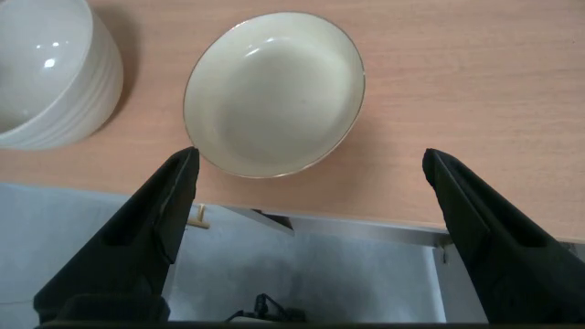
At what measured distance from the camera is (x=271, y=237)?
1.010 m

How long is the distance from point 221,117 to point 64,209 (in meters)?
0.604

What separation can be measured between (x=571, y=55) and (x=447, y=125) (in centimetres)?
11.0

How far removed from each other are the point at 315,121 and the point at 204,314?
0.962 metres

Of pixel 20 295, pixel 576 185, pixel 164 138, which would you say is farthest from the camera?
pixel 20 295

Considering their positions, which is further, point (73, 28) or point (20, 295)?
point (20, 295)

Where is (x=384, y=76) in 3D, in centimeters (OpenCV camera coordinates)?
(7.9, -7.3, 24.9)

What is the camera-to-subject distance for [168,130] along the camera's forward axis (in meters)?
0.272

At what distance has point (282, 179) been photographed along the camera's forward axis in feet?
0.766

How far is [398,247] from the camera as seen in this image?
90.7 centimetres

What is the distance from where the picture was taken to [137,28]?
337 mm

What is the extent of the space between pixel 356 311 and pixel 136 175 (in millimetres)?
821

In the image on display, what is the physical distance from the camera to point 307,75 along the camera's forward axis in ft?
0.867

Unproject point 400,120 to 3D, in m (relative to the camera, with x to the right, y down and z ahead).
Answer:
(0.086, -0.033, 0.231)

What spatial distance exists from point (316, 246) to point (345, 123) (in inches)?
31.35

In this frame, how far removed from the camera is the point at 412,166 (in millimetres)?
215

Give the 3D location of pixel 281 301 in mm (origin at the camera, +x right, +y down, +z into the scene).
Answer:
(-27, 435, 940)

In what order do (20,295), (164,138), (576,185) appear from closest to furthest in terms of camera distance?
1. (576,185)
2. (164,138)
3. (20,295)

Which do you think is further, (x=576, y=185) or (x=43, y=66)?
(x=43, y=66)

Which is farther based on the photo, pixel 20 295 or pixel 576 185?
pixel 20 295

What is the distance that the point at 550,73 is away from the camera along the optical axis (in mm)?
222

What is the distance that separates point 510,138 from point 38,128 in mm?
335

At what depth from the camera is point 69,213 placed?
0.668 metres
